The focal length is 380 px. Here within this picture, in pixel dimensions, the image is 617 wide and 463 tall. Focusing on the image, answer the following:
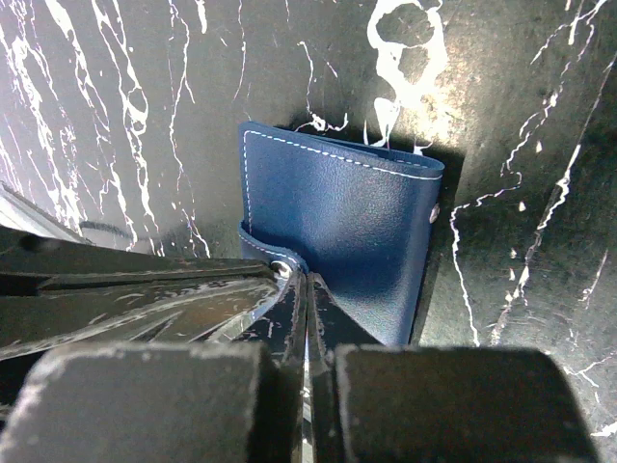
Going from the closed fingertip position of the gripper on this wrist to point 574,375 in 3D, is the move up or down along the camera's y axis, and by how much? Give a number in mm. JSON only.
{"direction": "down", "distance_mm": 25}

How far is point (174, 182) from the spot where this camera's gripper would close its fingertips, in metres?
0.110

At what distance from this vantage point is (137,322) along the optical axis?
0.124 m

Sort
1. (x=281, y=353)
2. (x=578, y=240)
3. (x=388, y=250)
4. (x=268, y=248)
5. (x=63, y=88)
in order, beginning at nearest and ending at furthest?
(x=281, y=353) → (x=578, y=240) → (x=388, y=250) → (x=268, y=248) → (x=63, y=88)

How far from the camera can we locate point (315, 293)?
11.9cm

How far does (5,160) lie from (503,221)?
474 mm

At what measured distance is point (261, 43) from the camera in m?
0.141

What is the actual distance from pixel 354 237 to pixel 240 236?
54mm

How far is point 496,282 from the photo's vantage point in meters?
0.121

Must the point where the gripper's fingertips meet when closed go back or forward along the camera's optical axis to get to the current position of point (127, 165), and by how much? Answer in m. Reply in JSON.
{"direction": "forward", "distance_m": 0.088}

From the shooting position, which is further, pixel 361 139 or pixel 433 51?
pixel 361 139

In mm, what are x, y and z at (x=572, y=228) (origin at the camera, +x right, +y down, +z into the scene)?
(71, -2, 102)

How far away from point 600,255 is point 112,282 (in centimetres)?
14.6

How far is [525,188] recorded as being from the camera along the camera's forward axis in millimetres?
106

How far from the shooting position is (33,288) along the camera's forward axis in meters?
0.113

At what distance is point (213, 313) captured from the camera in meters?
0.142

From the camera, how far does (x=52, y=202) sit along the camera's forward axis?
0.348 metres

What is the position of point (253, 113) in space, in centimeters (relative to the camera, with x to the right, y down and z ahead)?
(-2.5, -5.1, 15.7)

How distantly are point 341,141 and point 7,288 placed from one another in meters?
0.114

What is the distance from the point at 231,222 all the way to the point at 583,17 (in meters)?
0.156

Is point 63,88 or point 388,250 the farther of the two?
point 63,88

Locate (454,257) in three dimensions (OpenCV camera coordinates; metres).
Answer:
(0.048, 0.007, 0.127)

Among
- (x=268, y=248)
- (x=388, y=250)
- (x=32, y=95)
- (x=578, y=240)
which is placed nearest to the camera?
(x=578, y=240)

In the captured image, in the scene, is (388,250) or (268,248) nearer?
(388,250)

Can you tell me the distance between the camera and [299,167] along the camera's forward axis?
132mm

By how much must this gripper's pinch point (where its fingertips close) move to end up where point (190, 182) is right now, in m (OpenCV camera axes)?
(-0.064, -0.048, 0.054)
